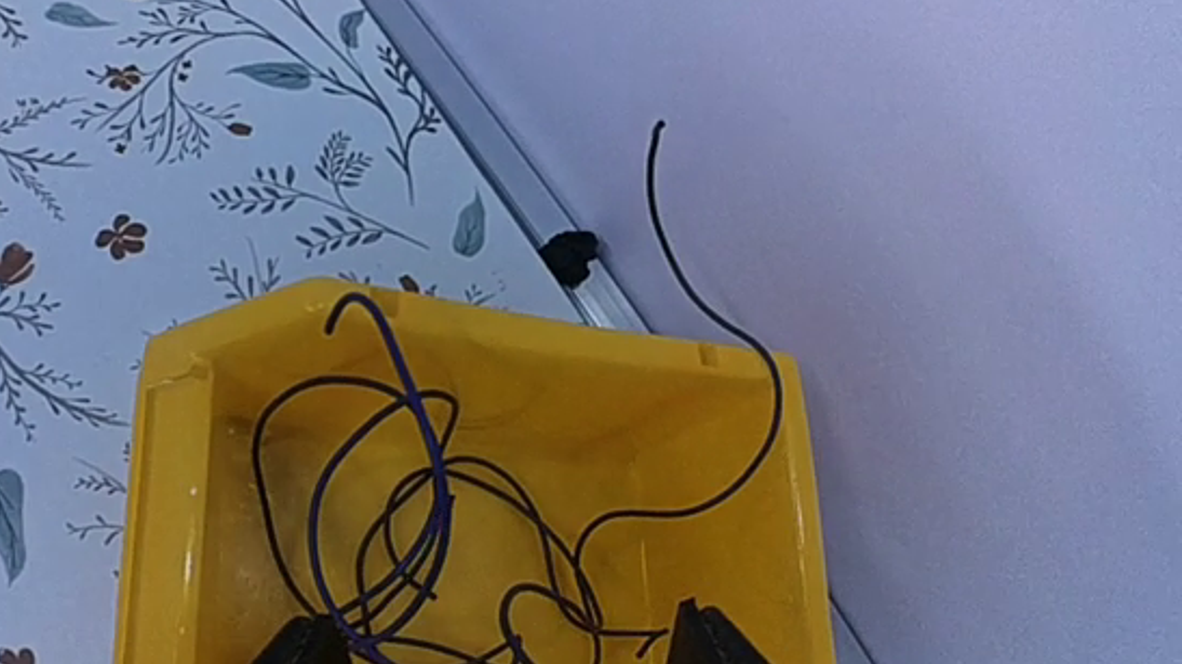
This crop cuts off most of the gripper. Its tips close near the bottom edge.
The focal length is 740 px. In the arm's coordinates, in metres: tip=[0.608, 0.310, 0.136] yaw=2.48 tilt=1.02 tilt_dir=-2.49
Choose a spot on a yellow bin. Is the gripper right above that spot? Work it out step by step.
Yellow bin: at (608, 420)
Spot straight below the gripper: (339, 652)
Offset right in the image ≈ 0.067 m
Offset up in the image ≈ 0.066 m
Image right, in the arm's axes = (cos(yaw), sin(yaw)) = (cos(2.48), sin(2.48)) = (-0.789, 0.614)
Image up, in the arm's axes = (-sin(yaw), cos(yaw)) = (-0.614, -0.789)
Move = offset right · image right + offset up · image up = 0.067 · (-0.789, 0.614) + 0.066 · (-0.614, -0.789) = (-0.093, -0.011) m
Target = tip + move = (0.608, 0.310) + (-0.093, -0.011) = (0.515, 0.299) m
Distance to move = √((-0.093)² + (-0.011)²) = 0.094 m
Lined up (within 0.02 m)? 0.094 ≥ 0.02, so no
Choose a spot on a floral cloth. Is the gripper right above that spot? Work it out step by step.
Floral cloth: at (104, 107)
Spot straight below the gripper: (339, 652)
Offset right in the image ≈ -0.106 m
Offset up in the image ≈ 0.176 m
Image right, in the arm's axes = (cos(yaw), sin(yaw)) = (cos(2.48), sin(2.48)) = (-0.789, 0.614)
Image up, in the arm's axes = (-sin(yaw), cos(yaw)) = (-0.614, -0.789)
Move = offset right · image right + offset up · image up = -0.106 · (-0.789, 0.614) + 0.176 · (-0.614, -0.789) = (-0.024, -0.204) m
Target = tip + move = (0.608, 0.310) + (-0.024, -0.204) = (0.584, 0.106) m
Distance to move = √((-0.024)² + (-0.204)²) = 0.205 m
Lined up (within 0.02 m)? 0.205 ≥ 0.02, so no
